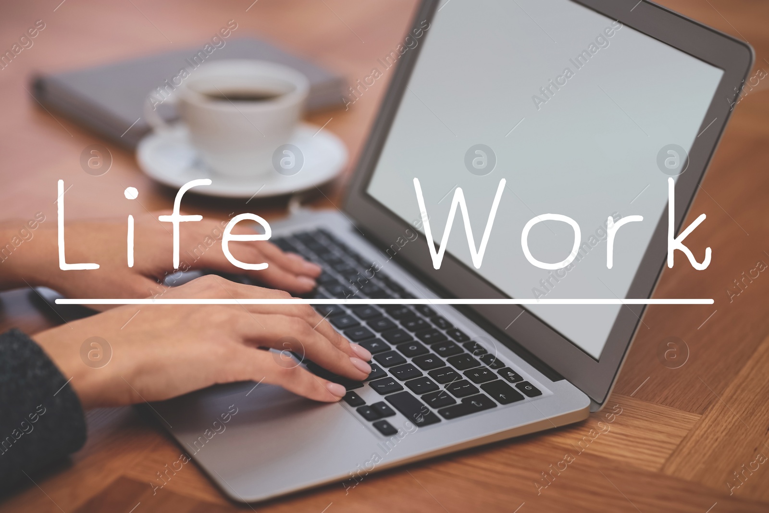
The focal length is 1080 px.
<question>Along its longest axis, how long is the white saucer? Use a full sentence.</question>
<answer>At its longest, the white saucer measures roughly 6.1 inches.</answer>
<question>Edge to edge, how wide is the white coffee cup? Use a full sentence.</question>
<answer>The white coffee cup is roughly 3.4 inches across.</answer>
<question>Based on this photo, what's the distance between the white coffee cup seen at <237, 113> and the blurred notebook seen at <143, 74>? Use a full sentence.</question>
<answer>From the white coffee cup seen at <237, 113> to the blurred notebook seen at <143, 74> it is 7.6 inches.</answer>
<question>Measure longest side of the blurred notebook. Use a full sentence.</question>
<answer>In real life, the blurred notebook is about 10.1 inches long.</answer>
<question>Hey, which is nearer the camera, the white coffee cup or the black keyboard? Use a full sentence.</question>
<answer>For the white coffee cup versus the black keyboard, closer to the camera is the black keyboard.</answer>
